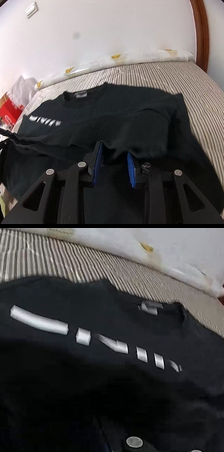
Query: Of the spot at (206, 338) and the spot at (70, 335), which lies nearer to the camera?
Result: The spot at (70, 335)
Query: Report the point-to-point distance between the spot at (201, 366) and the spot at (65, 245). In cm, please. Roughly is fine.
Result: 32cm
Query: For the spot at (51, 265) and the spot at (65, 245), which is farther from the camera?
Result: The spot at (65, 245)
